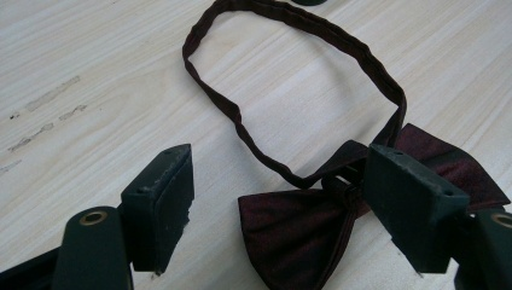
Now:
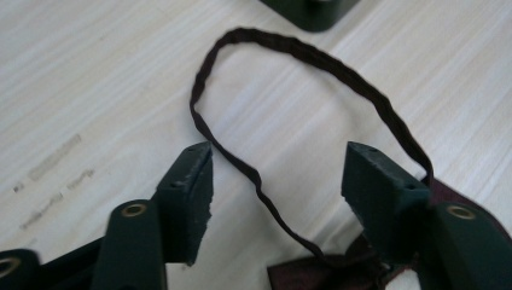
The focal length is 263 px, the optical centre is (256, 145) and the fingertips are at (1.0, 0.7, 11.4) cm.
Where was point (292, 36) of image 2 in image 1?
[286, 2]
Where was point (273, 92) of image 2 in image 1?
[263, 50]
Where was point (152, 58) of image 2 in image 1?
[156, 19]
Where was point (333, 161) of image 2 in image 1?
[316, 110]
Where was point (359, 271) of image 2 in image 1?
[331, 198]
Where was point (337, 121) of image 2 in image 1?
[322, 77]
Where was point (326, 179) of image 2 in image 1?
[308, 125]
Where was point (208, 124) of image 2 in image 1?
[199, 73]
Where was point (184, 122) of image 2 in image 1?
[176, 71]
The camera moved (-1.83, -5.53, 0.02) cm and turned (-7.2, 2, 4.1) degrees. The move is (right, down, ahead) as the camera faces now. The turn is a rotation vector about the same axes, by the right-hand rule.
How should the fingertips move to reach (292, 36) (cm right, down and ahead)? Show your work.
Same point in image 1: (286, 2)
Lens distortion: small
With the camera's turn undone = (286, 2) rotated by (7.2, -2, -4.1) degrees = (266, -45)
Disparity in y = -45 − 36 = -81 px
Pixels from centre = -45 − 145 = -190 px
Depth = (focal length × move down − pixels from centre × move ahead) / disparity = (263 × (-5.53) − (-190) × 0.02) / (-81) = (-1454.39 − (-3.8)) / (-81) = -1450.59 / (-81) = 17.9 cm
Right of the camera = (x − centre x) × depth / focal length = (292 − 256) × 17.9 / 263 = 2.5 cm
Down from the camera = (y − centre y) × depth / focal length = (36 − 145) × 17.9 / 263 = -7.4 cm
From the fingertips = (right, down, depth) − fingertips = (2.5, -7.4, 17.9) − (1.0, 0.7, 11.4) = (1.5, -8.1, 6.5) cm
Would closing now pinch that exact spot? no
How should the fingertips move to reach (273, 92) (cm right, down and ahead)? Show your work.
Same point in image 1: (263, 50)
Lens distortion: small
With the camera's turn undone = (263, 50) rotated by (7.2, -2, -4.1) degrees = (246, 11)
Disparity in y = 11 − 92 = -81 px
Pixels from centre = 11 − 145 = -134 px
Depth = (focal length × move down − pixels from centre × move ahead) / disparity = (263 × (-5.53) − (-134) × 0.02) / (-81) = (-1454.39 − (-2.68)) / (-81) = -1451.71 / (-81) = 17.9 cm
Right of the camera = (x − centre x) × depth / focal length = (273 − 256) × 17.9 / 263 = 1.2 cm
Down from the camera = (y − centre y) × depth / focal length = (92 − 145) × 17.9 / 263 = -3.6 cm
From the fingertips = (right, down, depth) − fingertips = (1.2, -3.6, 17.9) − (1.0, 0.7, 11.4) = (0.2, -4.3, 6.5) cm
Would closing now pinch that exact spot? no
